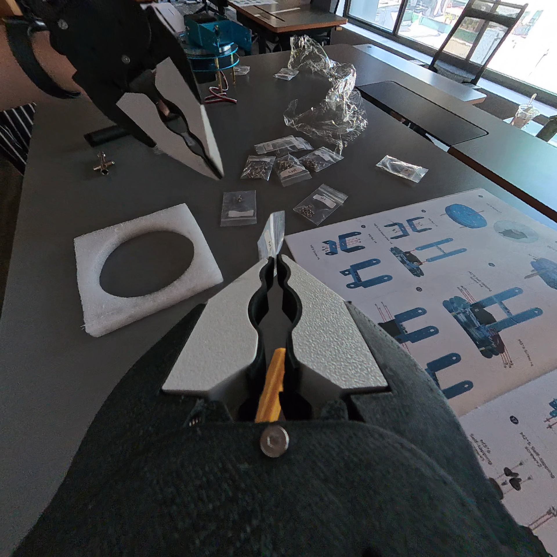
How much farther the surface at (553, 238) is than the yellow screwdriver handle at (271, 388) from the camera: 0.089 meters.
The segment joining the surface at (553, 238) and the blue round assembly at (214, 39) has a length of 0.503 meters.
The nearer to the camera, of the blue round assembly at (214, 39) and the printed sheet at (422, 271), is the printed sheet.
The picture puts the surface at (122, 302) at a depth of 0.202 meters.
